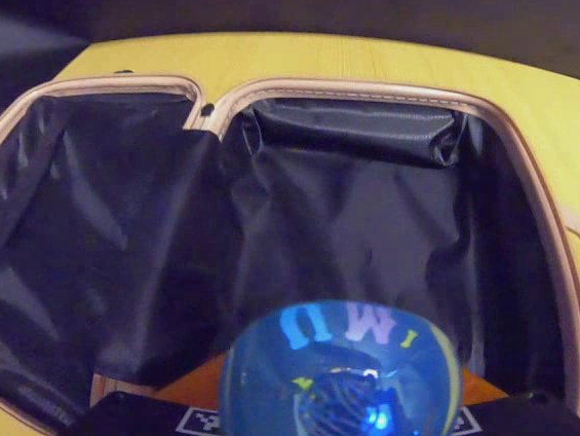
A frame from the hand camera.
the point at (557,146) to the round blue bottle near (337,413) dist: 430 millimetres
farther item, the round blue bottle near (337,413) vs the open suitcase near (249,218): the open suitcase
the point at (308,387) → the open suitcase near (249,218) length: 175 millimetres
the point at (376,135) → the point at (542,29) length: 376 millimetres
